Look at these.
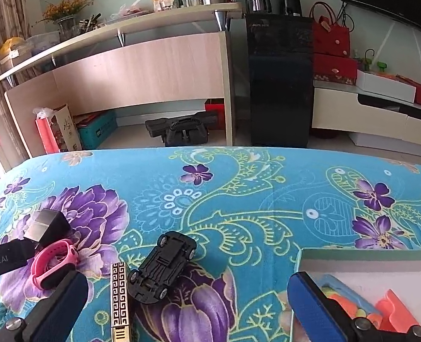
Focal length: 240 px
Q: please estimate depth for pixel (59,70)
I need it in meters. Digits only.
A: 1.3
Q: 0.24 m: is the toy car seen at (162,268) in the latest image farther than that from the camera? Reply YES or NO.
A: NO.
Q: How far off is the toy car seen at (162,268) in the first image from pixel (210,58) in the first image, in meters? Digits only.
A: 1.3
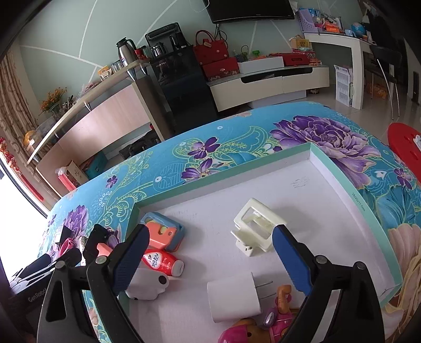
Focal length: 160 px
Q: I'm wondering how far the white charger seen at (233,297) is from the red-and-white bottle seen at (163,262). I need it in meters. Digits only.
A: 0.1
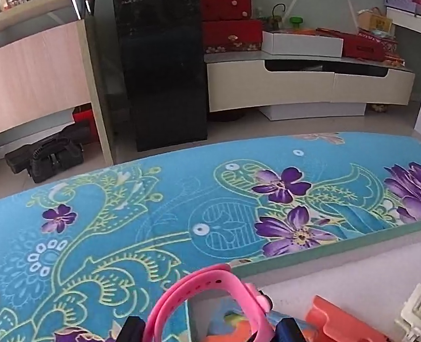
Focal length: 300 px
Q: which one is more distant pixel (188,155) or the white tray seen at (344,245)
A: pixel (188,155)
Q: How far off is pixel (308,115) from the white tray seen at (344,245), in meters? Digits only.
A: 1.4
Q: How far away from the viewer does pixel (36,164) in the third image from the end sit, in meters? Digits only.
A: 0.4
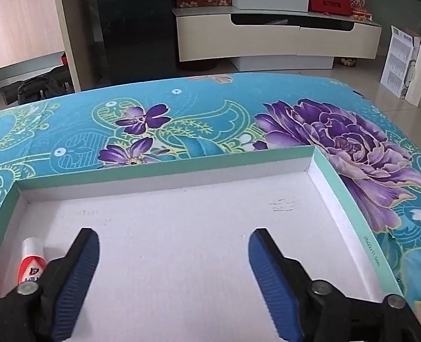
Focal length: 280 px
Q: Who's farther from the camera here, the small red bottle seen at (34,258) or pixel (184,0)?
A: pixel (184,0)
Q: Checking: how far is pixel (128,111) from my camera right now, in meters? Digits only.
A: 0.3
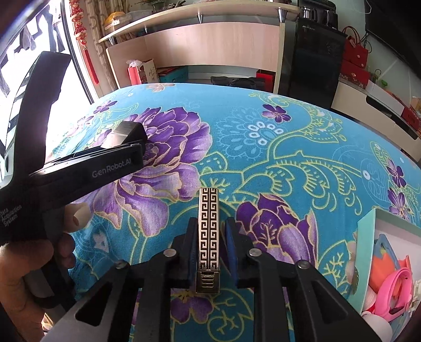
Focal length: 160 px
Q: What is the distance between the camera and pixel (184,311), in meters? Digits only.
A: 0.1
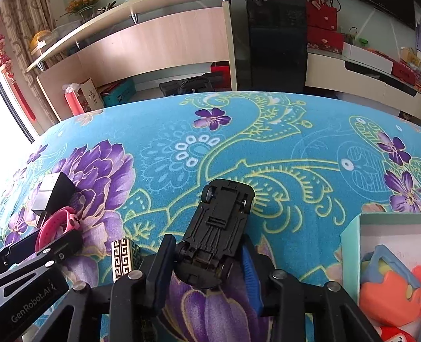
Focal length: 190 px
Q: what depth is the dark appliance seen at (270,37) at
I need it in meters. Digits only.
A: 0.8
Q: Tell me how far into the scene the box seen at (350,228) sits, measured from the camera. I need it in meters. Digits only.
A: 0.1
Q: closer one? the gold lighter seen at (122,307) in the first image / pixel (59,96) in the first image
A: gold lighter seen at (122,307) in the first image
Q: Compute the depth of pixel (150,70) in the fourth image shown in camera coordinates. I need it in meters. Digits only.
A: 1.2
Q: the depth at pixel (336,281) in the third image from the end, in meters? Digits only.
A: 0.2
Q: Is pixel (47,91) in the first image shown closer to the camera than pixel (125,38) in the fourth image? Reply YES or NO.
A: NO.
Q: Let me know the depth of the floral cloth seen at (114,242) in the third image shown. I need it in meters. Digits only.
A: 0.3
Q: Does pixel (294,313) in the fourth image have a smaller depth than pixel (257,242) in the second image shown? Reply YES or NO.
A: YES.
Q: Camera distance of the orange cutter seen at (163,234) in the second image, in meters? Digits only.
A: 0.2
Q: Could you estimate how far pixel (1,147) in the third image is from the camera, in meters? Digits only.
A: 1.4
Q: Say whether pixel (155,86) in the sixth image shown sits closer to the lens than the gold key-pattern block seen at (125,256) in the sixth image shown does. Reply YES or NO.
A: NO.
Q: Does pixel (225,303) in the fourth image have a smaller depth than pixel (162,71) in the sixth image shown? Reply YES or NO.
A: YES.
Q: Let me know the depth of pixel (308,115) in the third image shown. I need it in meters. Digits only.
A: 1.5
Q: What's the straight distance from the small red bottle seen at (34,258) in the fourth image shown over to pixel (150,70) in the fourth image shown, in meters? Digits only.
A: 1.2
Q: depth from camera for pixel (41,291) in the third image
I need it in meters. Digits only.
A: 0.2
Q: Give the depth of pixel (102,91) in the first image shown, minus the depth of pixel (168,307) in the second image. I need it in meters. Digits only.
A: 1.3
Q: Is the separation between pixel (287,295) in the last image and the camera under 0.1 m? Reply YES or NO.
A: YES.
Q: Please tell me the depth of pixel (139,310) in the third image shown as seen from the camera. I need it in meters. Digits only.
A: 0.2
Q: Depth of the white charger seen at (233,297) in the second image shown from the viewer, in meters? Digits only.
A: 0.1
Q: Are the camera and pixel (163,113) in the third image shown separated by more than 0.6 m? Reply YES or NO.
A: YES.
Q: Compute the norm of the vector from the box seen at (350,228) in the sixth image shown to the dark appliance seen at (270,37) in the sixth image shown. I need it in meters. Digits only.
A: 1.1
